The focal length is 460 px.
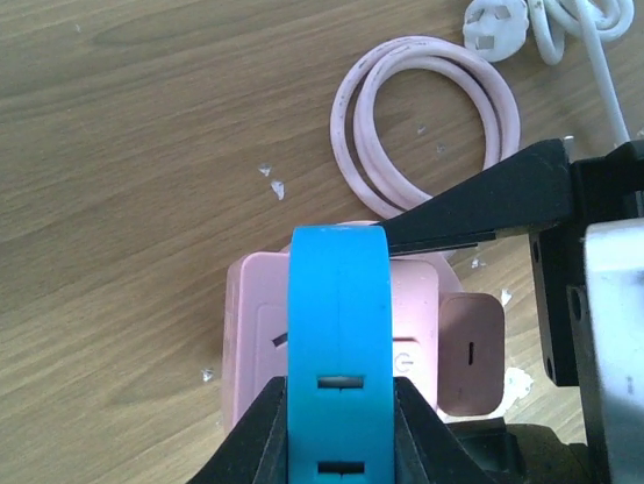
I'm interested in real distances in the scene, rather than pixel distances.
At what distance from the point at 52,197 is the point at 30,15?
0.257ft

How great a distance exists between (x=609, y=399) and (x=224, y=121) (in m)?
0.184

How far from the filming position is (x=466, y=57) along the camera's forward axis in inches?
9.47

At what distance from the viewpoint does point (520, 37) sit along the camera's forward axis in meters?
0.236

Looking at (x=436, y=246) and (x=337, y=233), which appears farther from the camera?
(x=436, y=246)

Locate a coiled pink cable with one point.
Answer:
(424,122)

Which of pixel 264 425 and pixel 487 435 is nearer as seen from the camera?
pixel 264 425

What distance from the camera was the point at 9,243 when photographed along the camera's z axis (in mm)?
185

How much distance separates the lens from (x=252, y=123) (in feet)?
0.712

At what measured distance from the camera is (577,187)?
10.8 centimetres

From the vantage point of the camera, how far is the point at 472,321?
0.131 metres

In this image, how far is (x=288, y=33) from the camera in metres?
0.226

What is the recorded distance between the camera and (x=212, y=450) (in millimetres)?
199

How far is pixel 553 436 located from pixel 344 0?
219 millimetres

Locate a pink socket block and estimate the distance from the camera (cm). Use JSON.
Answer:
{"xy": [252, 329], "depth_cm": 12.2}

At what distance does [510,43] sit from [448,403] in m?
0.193

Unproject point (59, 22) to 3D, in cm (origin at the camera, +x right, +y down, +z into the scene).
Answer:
(-11.3, -9.4, 19.8)

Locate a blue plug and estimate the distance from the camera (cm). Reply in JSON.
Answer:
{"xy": [337, 307], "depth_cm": 7.0}

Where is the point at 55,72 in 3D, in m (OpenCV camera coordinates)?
(-0.113, -0.072, 0.196)

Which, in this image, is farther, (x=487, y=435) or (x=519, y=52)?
(x=519, y=52)

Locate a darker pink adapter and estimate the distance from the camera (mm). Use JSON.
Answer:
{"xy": [471, 354], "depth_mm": 135}
